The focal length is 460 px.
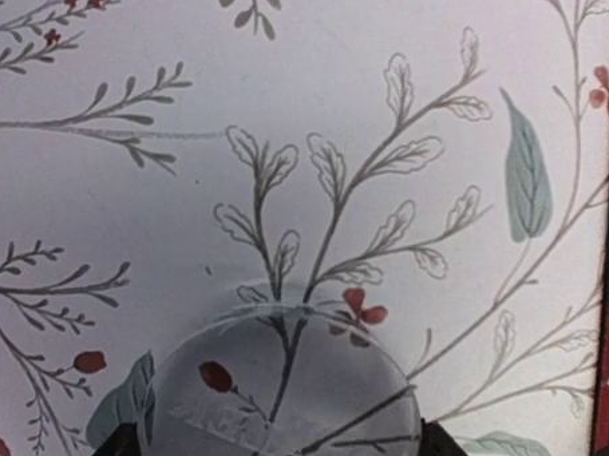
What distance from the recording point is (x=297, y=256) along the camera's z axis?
0.317 feet

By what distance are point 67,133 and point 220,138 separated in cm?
3.5

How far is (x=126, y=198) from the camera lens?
93mm

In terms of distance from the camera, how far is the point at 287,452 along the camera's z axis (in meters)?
0.095

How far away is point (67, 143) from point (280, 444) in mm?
83

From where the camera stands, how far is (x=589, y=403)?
0.347 ft

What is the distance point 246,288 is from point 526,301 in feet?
0.218

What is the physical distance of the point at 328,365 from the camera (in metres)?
0.095

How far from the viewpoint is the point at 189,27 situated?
0.298 feet

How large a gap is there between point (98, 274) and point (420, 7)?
95 mm

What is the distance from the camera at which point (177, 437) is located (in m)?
0.092

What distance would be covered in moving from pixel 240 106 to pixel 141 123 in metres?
0.022

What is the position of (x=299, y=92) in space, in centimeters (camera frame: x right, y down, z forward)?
(-0.1, -2.8, 9.4)

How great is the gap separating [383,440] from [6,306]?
95 millimetres

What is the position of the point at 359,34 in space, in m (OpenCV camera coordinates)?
(0.012, -0.042, 0.093)

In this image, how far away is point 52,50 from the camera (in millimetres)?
89

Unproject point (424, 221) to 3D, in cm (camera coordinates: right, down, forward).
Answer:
(2.6, -0.1, 9.8)

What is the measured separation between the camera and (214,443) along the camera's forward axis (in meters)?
0.094
